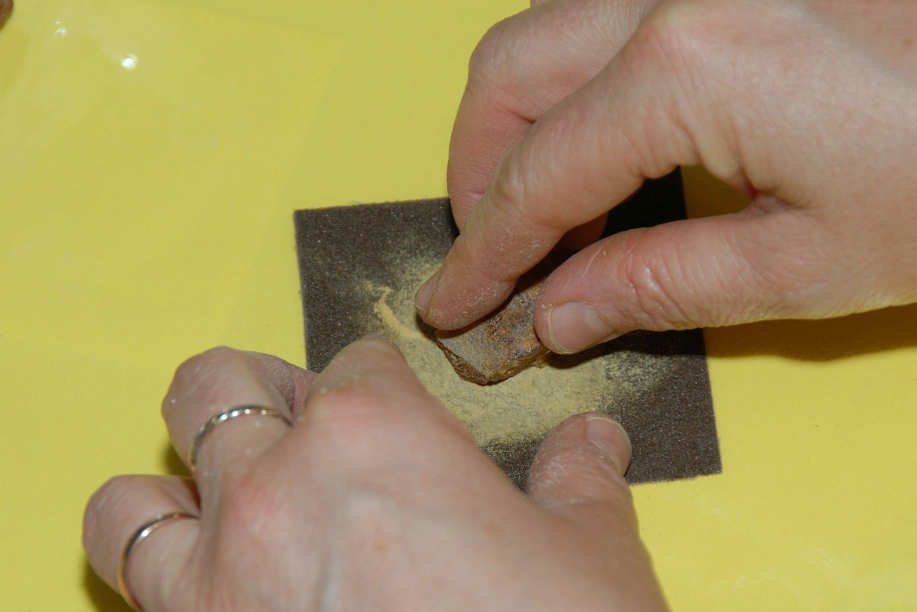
Give me the width of the sanding sponge, please. In mm, please. Leave out the unit.
Answer:
80
For this image, determine the depth of the sanding sponge. In mm, please. Leave out the unit.
Answer:
288
From the image, estimate how long the silver ring at pixel column 225, row 418 really is. In mm, please. Leave out the unit.
Answer:
17
